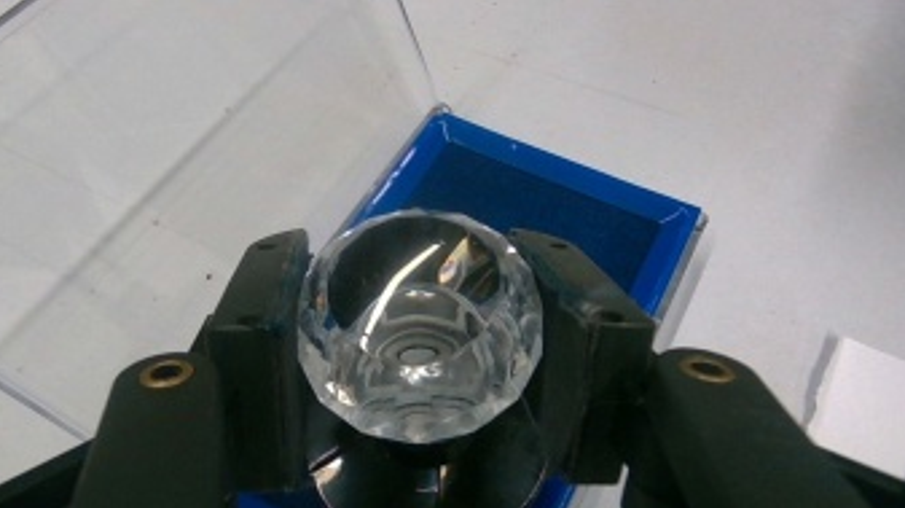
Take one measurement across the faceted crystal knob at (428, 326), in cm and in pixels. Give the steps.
Actual size ~ 3.6 cm
Edges: (299, 326), (541, 326)
Size in pixels = 541 - 299 = 242 px
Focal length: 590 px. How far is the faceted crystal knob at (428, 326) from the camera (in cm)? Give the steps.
Distance = focal length * actual size / size in pixels = 590 * 3.6 / 242 = 8.8 cm
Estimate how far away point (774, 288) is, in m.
0.165
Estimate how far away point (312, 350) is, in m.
0.086
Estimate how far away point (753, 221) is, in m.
0.176
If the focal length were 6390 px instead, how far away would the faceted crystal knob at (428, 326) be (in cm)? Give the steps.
Distance = focal length * actual size / size in pixels = 6390 * 3.6 / 242 = 95.1 cm
